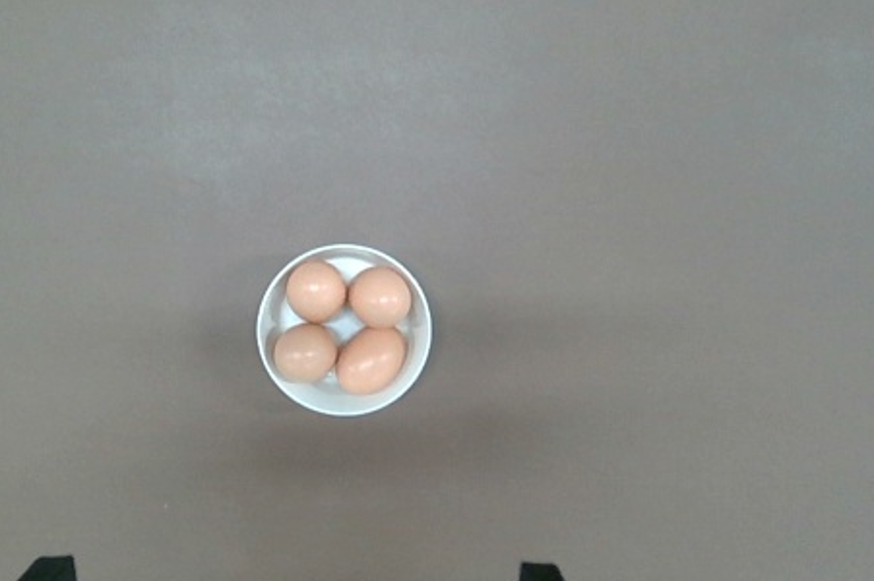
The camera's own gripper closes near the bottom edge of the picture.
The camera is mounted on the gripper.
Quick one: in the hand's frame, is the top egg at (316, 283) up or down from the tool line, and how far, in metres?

0.034 up

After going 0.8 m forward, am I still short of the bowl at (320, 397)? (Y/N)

N

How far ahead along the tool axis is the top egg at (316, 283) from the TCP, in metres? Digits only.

0.349

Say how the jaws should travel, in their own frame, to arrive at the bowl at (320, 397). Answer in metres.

0.009 left / 0.048 down / 0.364 forward

